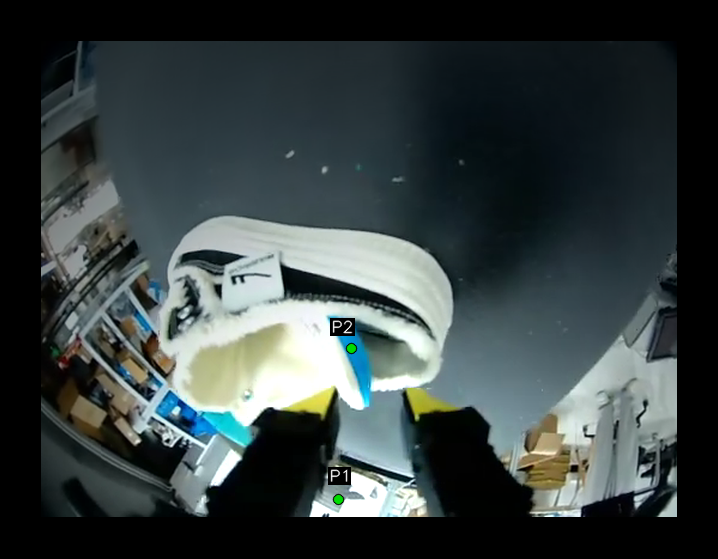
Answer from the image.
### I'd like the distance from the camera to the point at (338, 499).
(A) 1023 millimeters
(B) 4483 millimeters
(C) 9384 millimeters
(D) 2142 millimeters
D

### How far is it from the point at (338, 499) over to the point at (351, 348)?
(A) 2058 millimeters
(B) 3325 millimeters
B

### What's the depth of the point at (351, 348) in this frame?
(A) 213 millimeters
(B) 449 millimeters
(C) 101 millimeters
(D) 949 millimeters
C

